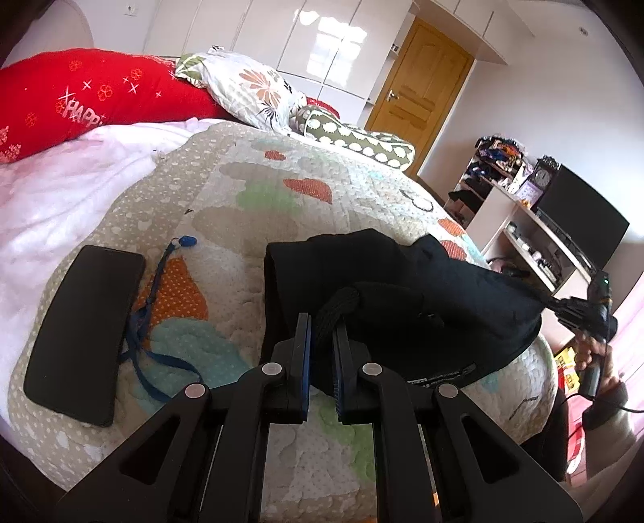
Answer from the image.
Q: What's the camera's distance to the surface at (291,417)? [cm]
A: 6.3 centimetres
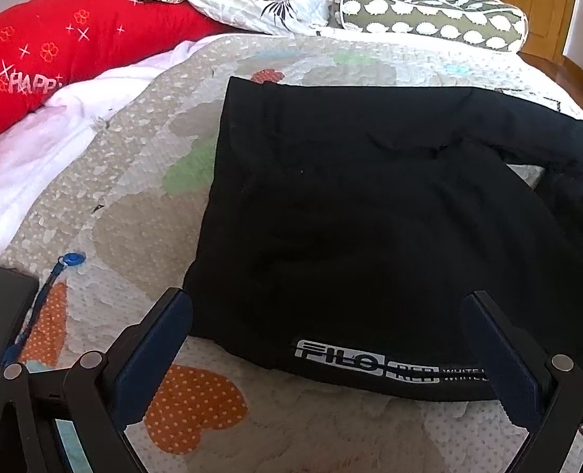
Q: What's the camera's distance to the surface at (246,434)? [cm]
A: 14.6 centimetres
